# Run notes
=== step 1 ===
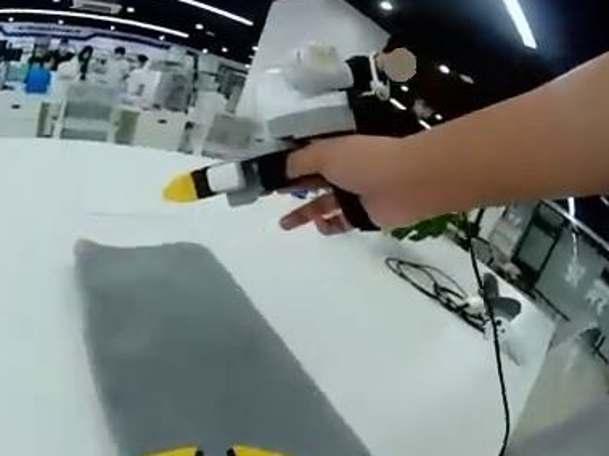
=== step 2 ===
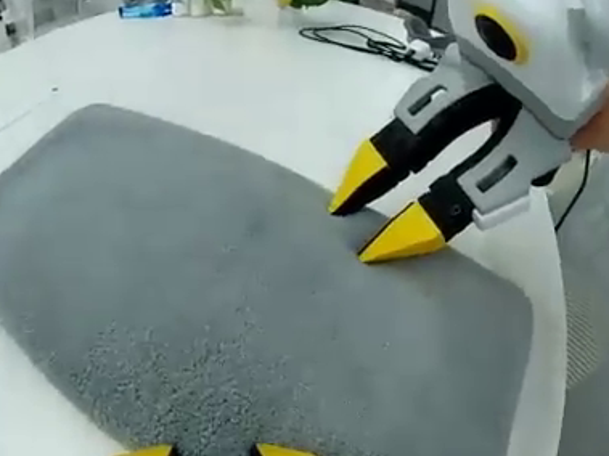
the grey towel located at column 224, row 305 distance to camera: 5.8 in.
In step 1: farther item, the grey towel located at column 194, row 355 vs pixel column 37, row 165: Pixel column 37, row 165.
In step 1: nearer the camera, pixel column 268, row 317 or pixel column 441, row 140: Pixel column 441, row 140.
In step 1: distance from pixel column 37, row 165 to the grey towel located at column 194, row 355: 24.1 in.
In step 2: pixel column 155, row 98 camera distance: 12.4 in.
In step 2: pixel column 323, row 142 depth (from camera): 11.4 in.
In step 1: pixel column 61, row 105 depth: 78.7 in.
